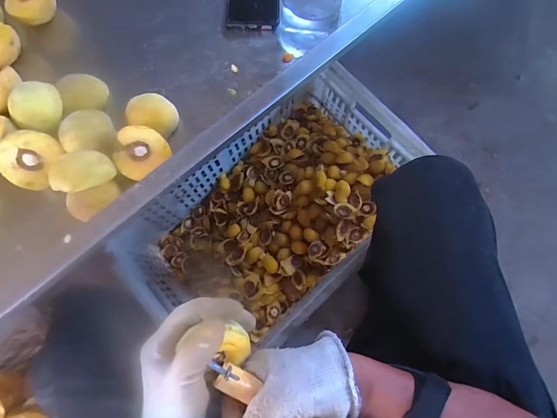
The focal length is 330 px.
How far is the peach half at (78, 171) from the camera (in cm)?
36.4
